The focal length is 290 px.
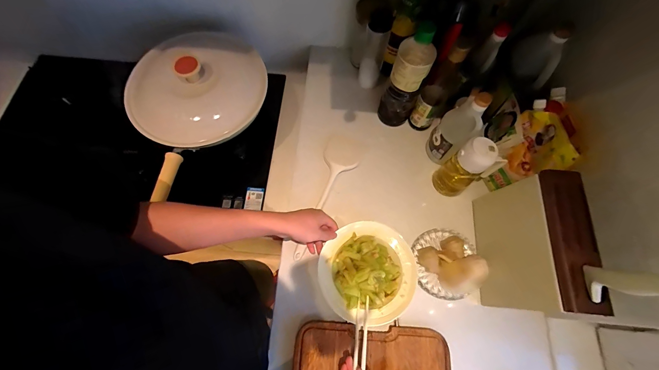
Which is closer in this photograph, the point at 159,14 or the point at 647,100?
the point at 647,100

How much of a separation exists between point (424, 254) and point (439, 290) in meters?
0.08

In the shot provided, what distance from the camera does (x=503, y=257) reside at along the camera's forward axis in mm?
569

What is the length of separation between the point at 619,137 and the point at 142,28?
1.23 m

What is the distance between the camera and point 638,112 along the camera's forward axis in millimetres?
445

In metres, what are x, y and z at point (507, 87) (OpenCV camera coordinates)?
(0.398, -0.219, 0.651)

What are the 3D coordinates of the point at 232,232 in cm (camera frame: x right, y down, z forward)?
(-16.3, 7.9, 49.0)

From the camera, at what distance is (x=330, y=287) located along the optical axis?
589 mm

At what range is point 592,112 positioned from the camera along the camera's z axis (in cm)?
51.0

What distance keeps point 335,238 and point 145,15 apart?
90.8cm

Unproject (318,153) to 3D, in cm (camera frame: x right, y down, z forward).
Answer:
(-2.9, -8.1, 74.0)

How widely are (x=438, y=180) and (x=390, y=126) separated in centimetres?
19.3

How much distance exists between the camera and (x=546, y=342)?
0.59 meters

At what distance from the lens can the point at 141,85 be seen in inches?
25.33

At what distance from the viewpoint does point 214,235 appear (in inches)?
18.92

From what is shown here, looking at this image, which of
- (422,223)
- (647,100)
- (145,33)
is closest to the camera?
(647,100)

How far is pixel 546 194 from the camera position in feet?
1.65

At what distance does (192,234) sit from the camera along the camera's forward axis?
0.46 metres

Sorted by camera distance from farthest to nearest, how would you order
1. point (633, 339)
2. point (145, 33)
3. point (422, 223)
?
point (145, 33) > point (422, 223) > point (633, 339)

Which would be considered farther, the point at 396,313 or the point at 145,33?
the point at 145,33

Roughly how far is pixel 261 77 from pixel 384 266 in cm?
51.0

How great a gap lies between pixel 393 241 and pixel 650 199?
15.52 inches

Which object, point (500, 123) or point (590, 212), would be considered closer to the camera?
point (590, 212)
